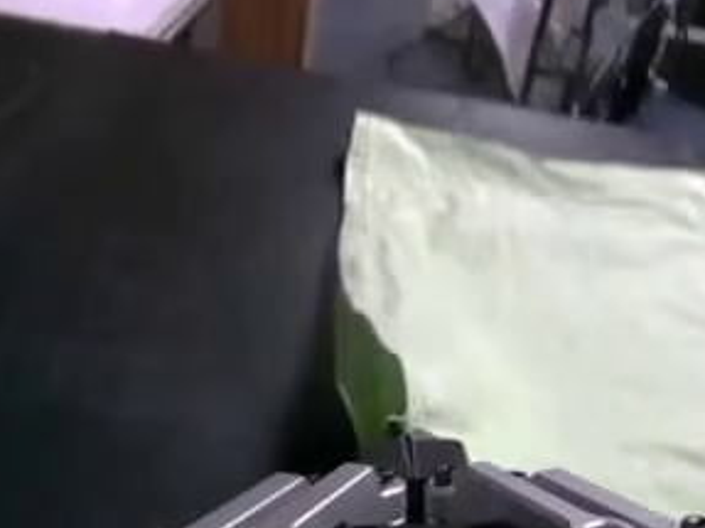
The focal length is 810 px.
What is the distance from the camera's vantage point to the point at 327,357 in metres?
0.36

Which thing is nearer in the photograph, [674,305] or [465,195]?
[674,305]

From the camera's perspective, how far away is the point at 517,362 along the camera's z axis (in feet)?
1.23

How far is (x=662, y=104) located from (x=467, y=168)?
11.233 ft

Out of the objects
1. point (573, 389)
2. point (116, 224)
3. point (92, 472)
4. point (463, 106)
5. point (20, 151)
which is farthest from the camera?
point (463, 106)

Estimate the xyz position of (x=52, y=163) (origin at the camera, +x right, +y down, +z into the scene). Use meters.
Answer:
(-0.175, -0.059, 0.476)

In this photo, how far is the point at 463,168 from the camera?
55.0cm

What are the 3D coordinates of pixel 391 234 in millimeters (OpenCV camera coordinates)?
(23, -17, 458)

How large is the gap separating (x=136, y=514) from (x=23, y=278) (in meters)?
0.15

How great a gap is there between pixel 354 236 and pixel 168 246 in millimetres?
100

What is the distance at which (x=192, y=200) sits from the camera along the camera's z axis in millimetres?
468

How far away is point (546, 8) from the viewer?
3286 millimetres

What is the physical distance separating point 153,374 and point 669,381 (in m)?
0.24

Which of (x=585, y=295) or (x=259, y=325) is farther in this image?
(x=585, y=295)

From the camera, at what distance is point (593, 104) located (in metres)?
2.50

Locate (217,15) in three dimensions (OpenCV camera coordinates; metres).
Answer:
(-0.206, -0.379, 1.238)

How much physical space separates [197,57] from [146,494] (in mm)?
469

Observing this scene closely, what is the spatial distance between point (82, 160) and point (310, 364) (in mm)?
220

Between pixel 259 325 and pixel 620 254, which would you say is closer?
pixel 259 325

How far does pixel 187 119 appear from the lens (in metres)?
0.56

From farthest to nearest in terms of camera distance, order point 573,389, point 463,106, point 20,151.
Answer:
point 463,106, point 20,151, point 573,389

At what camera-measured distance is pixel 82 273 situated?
15.21 inches

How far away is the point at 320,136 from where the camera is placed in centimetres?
57.7
